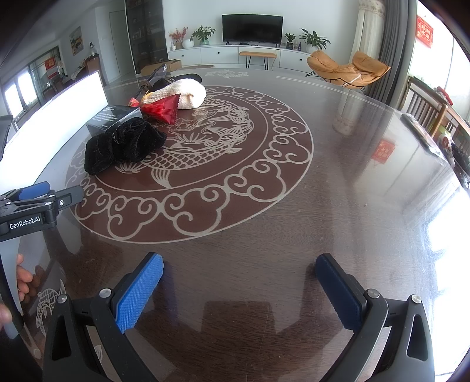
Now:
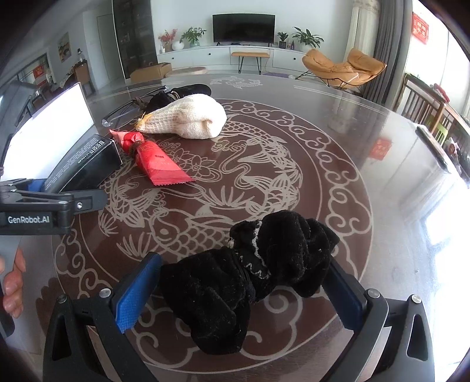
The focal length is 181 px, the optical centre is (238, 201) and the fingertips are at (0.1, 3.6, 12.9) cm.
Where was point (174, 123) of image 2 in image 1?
[168, 97]
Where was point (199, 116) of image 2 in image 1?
[184, 91]
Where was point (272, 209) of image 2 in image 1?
[222, 144]
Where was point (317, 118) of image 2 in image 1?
[285, 97]
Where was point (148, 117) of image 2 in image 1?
[149, 94]
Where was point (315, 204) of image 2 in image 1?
[257, 142]
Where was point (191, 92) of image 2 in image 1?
[182, 78]
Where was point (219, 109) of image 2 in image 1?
[200, 88]
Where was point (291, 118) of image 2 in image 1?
[261, 96]
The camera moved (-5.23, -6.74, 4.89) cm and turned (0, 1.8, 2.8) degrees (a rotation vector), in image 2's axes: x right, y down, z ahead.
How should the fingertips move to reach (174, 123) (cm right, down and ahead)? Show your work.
Same point in image 1: (168, 97)
Lens distortion: too large to triangulate
Depth ≈ 17.1 cm
Right of the camera ≈ -6.8 cm
Down from the camera ≈ -8.3 cm
Offset = (right, down, depth) − fingertips = (-6.8, -8.3, 17.1) − (0.1, 3.6, 12.9) = (-6.9, -11.9, 4.2) cm
Would closing now pinch that exact spot? no
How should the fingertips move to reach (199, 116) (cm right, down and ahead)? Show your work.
Same point in image 1: (184, 91)
Lens distortion: too large to triangulate
Depth ≈ 16.3 cm
Right of the camera ≈ -3.9 cm
Down from the camera ≈ -8.5 cm
Offset = (right, down, depth) − fingertips = (-3.9, -8.5, 16.3) − (0.1, 3.6, 12.9) = (-4.0, -12.1, 3.4) cm
Would closing now pinch that exact spot? no
